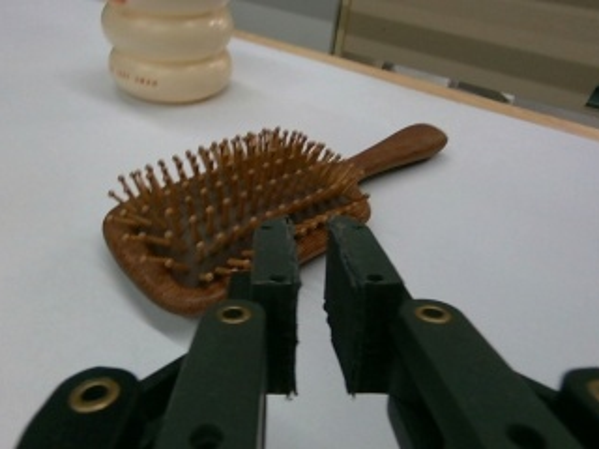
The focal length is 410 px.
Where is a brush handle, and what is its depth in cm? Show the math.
Location: (412, 144)
Endpoints: (391, 135), (405, 163)
Span in the image = sqrt((405 - 391)**2 + (163 - 135)**2) = 31 px
Physical span ~ 2.2 cm
Depth = focal length * physical span / span in the image = 410 * 2.2 / 31 = 29.1 cm
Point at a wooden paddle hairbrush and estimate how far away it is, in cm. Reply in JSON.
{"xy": [266, 174], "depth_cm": 19.7}
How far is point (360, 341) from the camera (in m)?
0.078
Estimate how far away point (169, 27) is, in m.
0.292
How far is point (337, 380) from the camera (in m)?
0.155
